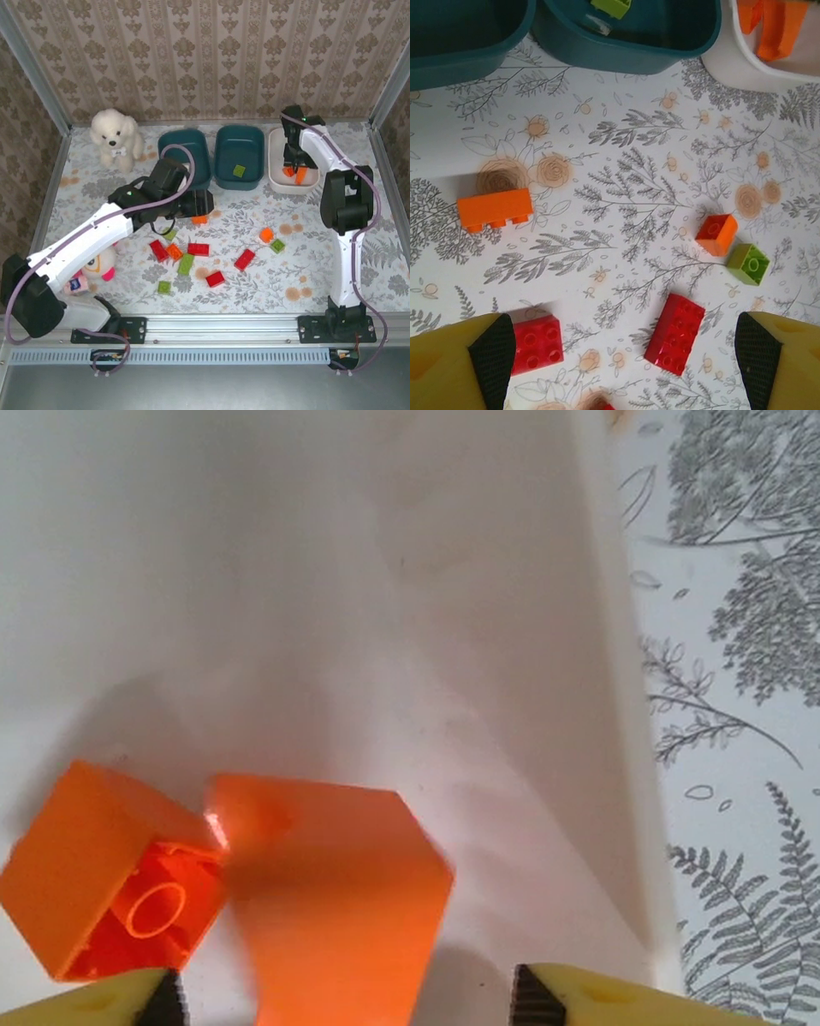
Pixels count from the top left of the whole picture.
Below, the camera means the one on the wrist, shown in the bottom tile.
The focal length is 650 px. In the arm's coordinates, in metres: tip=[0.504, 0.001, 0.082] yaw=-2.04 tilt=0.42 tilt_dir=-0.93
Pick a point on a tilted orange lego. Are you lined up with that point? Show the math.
Tilted orange lego: at (331, 900)
Where the gripper would land: (334, 964)
Offset right in the picture ~ 0.000 m
Offset up in the picture ~ 0.011 m
Picture right, in the arm's axes = (cos(yaw), sin(yaw)) = (cos(-2.04), sin(-2.04)) = (-0.452, -0.892)
Picture up, in the arm's axes = (-sin(yaw), cos(yaw)) = (0.892, -0.452)
Move = offset right * picture right + offset up * picture up = 0.000 * (-0.452, -0.892) + 0.011 * (0.892, -0.452) = (0.010, -0.005) m
New position = tip + move = (0.504, 0.001) + (0.010, -0.005) = (0.514, -0.004) m
Length of the move = sqrt(0.010**2 + (-0.005)**2) = 0.011 m
Lined up (within 0.02 m)? 0.011 < 0.02, so yes
